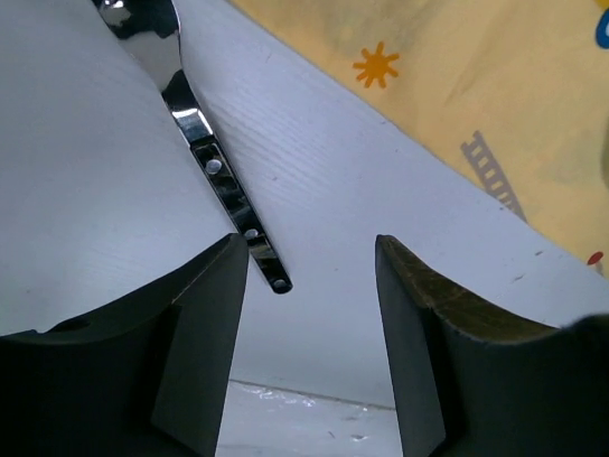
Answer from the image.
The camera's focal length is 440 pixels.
Operator: Based on this wrist cam shot, is the fork @ (132, 0) left of where the TCP is now?
Robot: yes
Operator: Does the direction the gripper faces take it within 2 in of the yellow cartoon-vehicle placemat @ (517, 43)?
Robot: no
Operator: How far must the end effector move forward until its tips are level with the yellow cartoon-vehicle placemat @ (517, 43)?
Robot: 3.6 in
